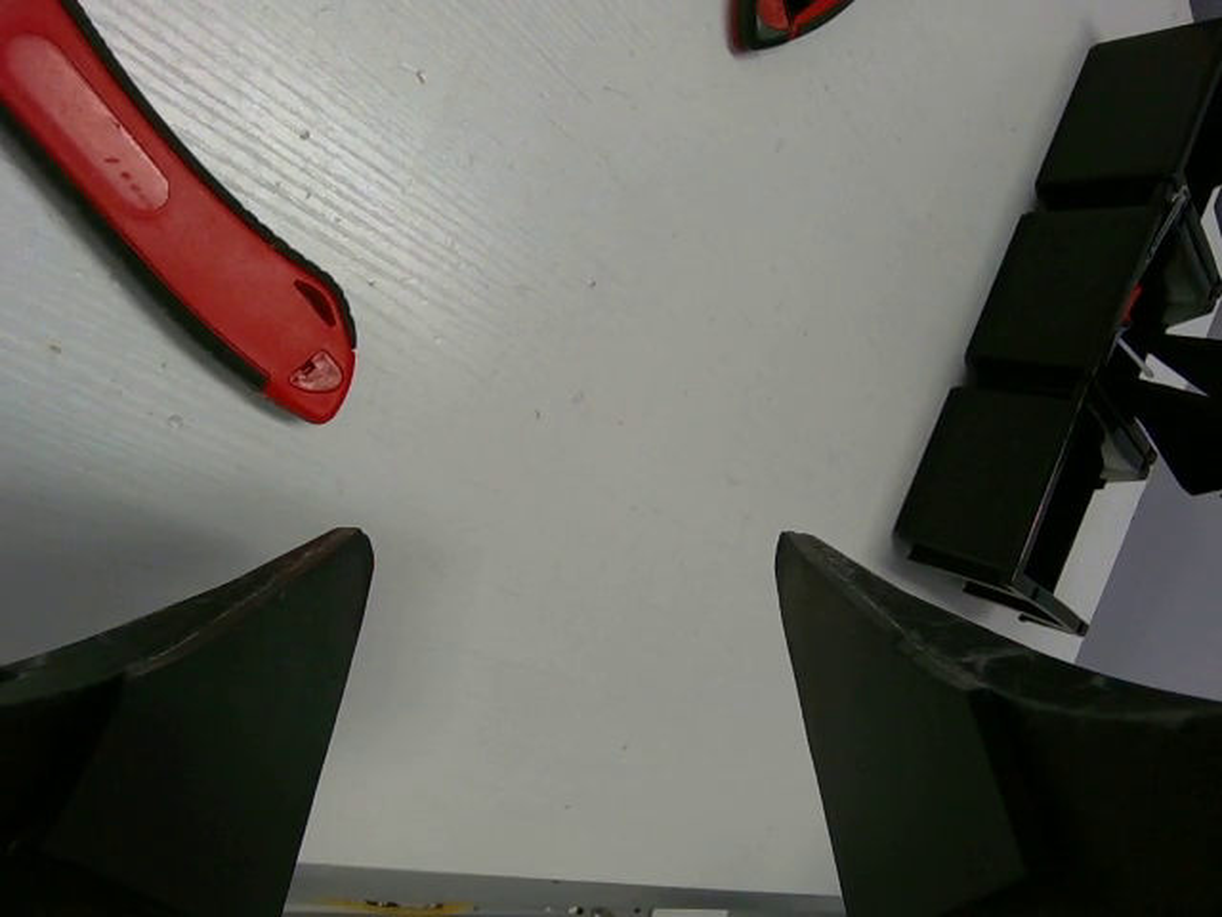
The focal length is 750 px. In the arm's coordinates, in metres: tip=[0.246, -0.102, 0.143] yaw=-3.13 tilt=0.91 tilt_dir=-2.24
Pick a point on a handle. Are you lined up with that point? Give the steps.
Handle: at (270, 314)
Going straight down, the gripper lands at: (337, 447)
Gap right in the image ~ -0.022 m
Gap up in the image ~ 0.044 m
Image right, in the arm's axes = (cos(yaw), sin(yaw)) = (cos(-3.13), sin(-3.13)) = (-1.000, -0.012)
Image up, in the arm's axes = (-sin(yaw), cos(yaw)) = (0.012, -1.000)
Move = gap right * image right + gap up * image up = -0.022 * (-1.000, -0.012) + 0.044 * (0.012, -1.000) = (0.023, -0.044) m
New position = tip + move = (0.246, -0.102) + (0.023, -0.044) = (0.269, -0.146) m
Distance to move = sqrt(0.023**2 + (-0.044)**2) = 0.050 m
Lined up (within 0.02 m)? 0.050 >= 0.02, so no
